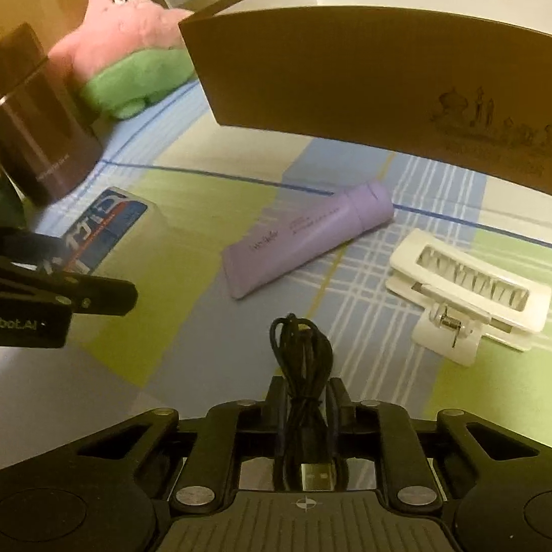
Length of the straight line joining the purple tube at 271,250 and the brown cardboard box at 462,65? ~16.8 centimetres
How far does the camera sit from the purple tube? ~22.8 centimetres
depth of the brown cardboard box ~18.5 centimetres
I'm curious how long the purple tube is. ~11.3 centimetres
